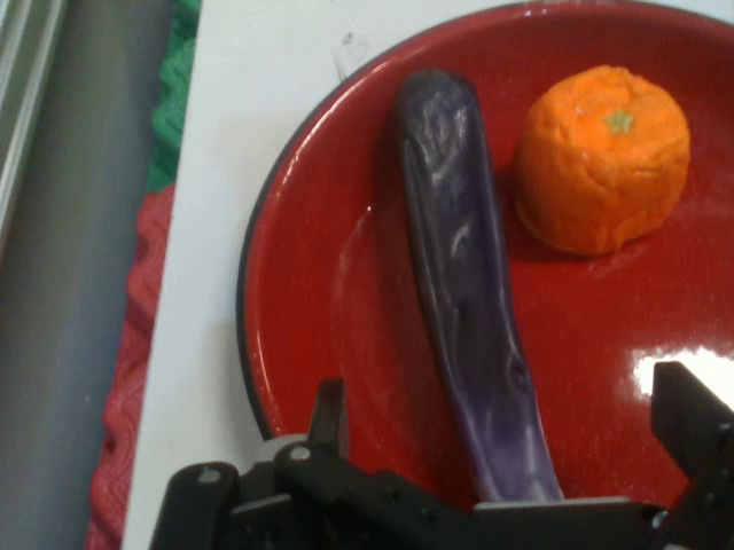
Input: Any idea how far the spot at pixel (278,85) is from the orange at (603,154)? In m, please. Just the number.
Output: 0.160
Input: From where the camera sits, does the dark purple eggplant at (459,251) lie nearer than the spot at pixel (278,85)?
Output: Yes
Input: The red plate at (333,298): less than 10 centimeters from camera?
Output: No
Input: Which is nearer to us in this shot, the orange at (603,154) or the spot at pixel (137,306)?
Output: orange at (603,154)
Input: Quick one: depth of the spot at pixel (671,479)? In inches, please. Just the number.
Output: 9.1
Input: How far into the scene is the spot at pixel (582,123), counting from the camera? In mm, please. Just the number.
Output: 236
